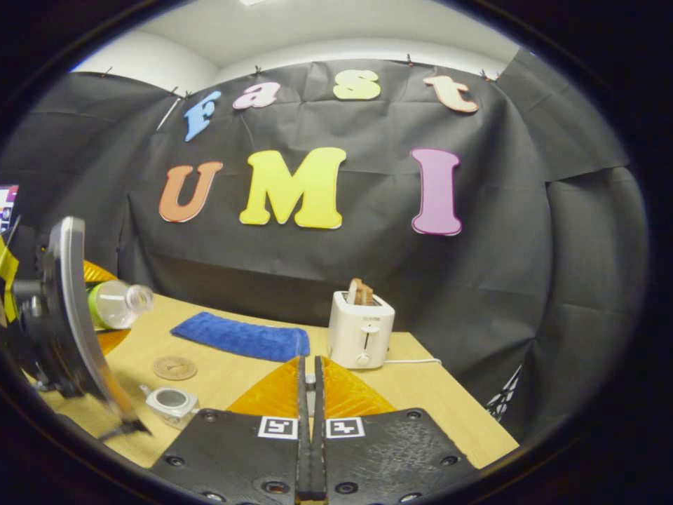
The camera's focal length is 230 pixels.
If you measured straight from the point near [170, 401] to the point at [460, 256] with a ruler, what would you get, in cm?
73.6
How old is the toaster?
Can't tell from the photo.
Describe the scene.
A gripper with orange fingers and black-and-white markers reaches over a light wooden table holding several household items. Behind the table hangs a black sheet decorated with colourful letters. Another gripper is partly visible on the left, holding a clear bottle.
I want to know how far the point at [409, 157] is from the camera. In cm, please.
65.0
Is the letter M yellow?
Yes, it's yellow.
